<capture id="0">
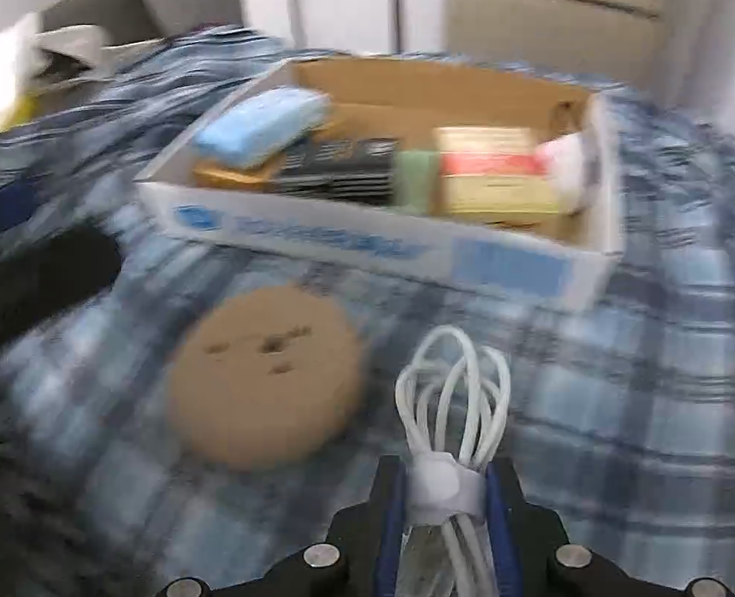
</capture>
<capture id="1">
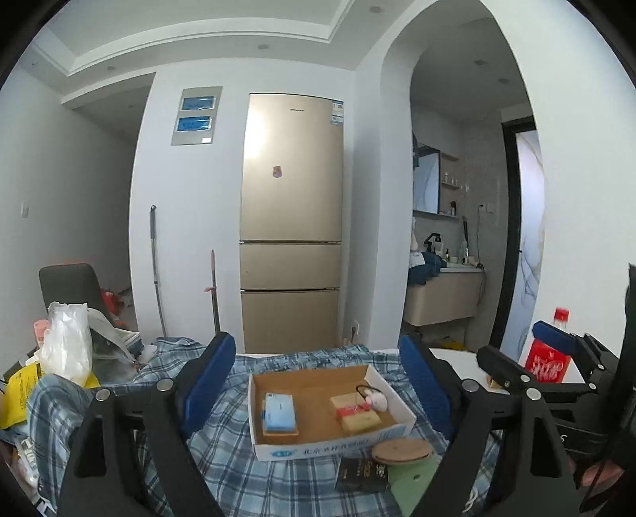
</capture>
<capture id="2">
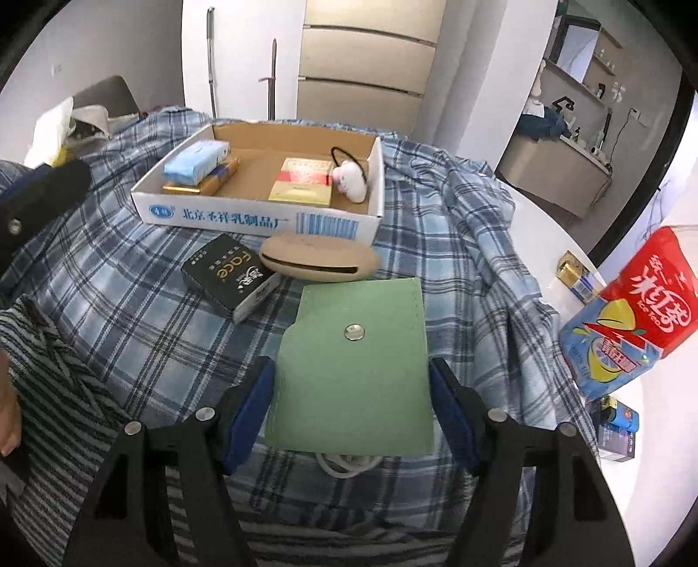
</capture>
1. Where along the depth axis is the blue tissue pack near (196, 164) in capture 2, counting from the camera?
8.2 inches
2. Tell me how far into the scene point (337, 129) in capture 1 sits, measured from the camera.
45.9 inches
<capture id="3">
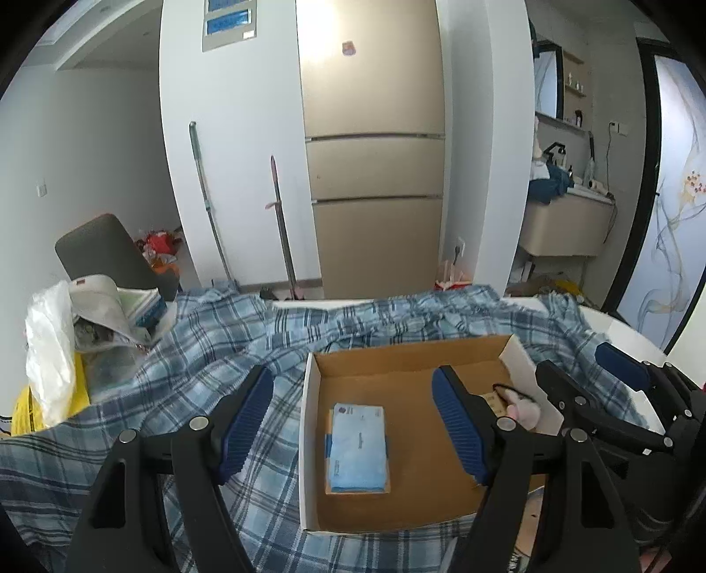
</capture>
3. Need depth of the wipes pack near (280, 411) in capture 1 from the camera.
12.1 inches
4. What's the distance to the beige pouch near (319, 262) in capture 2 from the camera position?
6.2 inches
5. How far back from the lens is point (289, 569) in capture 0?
2.8 inches
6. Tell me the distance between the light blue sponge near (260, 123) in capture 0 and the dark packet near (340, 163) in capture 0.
2.2 inches
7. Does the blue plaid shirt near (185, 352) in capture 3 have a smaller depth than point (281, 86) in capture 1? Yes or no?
Yes
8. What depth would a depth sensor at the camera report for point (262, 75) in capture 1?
56.4 inches
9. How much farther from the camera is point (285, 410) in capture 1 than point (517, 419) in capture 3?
4.1 inches
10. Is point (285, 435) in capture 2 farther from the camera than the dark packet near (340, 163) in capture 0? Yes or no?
No
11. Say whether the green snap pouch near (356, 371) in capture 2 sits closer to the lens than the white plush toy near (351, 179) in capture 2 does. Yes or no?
Yes
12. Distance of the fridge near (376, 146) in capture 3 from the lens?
34.4 inches
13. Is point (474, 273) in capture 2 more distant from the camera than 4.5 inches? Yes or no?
Yes
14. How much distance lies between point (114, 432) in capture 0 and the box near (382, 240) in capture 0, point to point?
5.8 inches
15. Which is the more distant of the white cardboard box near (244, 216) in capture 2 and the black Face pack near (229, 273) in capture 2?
The white cardboard box
